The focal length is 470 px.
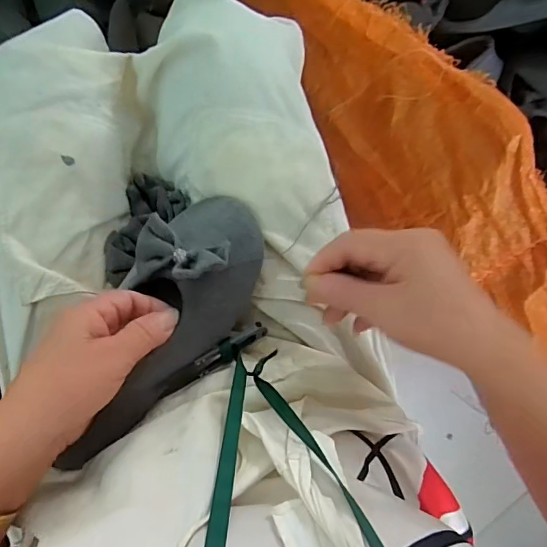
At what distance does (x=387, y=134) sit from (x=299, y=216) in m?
0.27

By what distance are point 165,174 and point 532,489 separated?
37.9cm

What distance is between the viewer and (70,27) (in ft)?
1.45

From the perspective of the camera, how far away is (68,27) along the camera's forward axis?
43.9cm

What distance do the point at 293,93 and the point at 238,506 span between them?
0.33 metres

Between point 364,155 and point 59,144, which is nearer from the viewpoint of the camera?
point 59,144

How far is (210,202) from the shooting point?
1.269ft

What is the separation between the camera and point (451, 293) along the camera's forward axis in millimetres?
290

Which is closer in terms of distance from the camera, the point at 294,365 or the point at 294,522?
the point at 294,522

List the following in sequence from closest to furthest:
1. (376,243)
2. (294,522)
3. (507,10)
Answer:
(294,522), (376,243), (507,10)

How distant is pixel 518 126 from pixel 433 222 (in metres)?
0.13

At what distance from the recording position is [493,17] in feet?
2.00

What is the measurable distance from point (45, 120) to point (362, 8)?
1.183 feet

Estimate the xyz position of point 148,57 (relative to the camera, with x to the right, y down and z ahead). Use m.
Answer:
(-0.105, -0.176, 0.403)

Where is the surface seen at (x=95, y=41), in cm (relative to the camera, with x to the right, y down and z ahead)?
(-16.8, -21.4, 45.1)

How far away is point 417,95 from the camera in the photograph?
0.58 meters

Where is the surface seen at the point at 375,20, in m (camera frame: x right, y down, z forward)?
(0.104, -0.264, 0.548)

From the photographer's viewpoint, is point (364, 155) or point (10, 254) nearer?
point (10, 254)

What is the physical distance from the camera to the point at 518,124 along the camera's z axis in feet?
1.67

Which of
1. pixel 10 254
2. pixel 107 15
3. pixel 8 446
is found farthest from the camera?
pixel 107 15

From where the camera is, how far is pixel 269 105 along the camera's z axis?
1.307 ft

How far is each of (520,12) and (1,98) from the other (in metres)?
0.56

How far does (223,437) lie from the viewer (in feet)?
0.89
